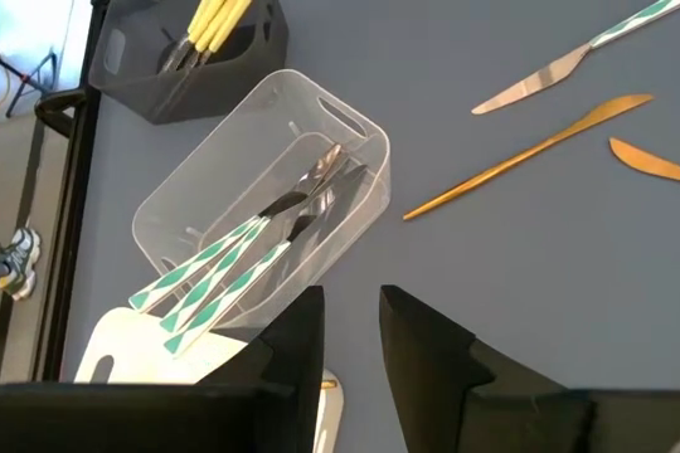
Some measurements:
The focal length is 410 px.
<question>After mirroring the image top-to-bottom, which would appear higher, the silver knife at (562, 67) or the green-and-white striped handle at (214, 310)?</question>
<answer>the green-and-white striped handle</answer>
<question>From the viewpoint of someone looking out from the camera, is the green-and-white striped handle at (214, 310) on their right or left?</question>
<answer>left</answer>
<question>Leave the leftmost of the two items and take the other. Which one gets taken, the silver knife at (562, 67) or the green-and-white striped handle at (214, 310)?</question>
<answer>the silver knife</answer>
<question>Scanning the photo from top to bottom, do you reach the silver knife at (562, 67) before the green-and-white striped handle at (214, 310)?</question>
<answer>yes</answer>
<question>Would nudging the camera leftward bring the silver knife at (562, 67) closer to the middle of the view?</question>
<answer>no</answer>
